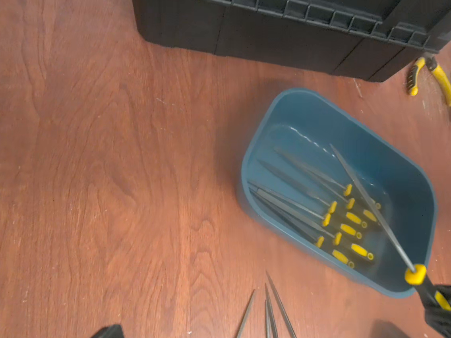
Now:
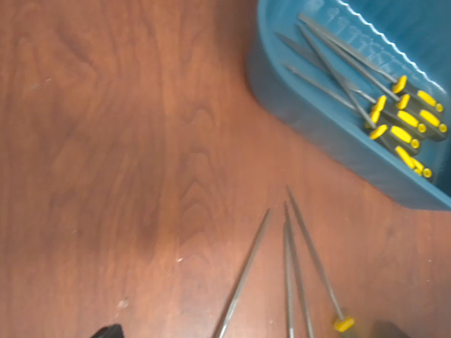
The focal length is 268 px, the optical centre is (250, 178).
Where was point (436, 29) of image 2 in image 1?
[368, 153]
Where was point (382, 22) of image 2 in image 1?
[331, 147]
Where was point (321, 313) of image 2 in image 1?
out of view
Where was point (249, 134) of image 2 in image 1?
[239, 235]
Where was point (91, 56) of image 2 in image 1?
[133, 191]
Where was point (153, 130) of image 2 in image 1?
[172, 238]
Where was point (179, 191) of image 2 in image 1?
[189, 281]
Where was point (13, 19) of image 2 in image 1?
[86, 172]
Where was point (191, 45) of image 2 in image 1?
[198, 176]
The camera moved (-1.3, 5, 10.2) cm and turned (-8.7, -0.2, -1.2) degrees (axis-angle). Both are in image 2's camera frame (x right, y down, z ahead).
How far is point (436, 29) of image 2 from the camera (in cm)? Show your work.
In image 1: (368, 153)
Lens distortion: small, but non-square pixels can throw off triangulation
Estimated depth ~ 25.4 cm
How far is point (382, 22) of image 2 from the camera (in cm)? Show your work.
In image 1: (331, 147)
Lens distortion: small, but non-square pixels can throw off triangulation
Estimated depth ~ 26.6 cm
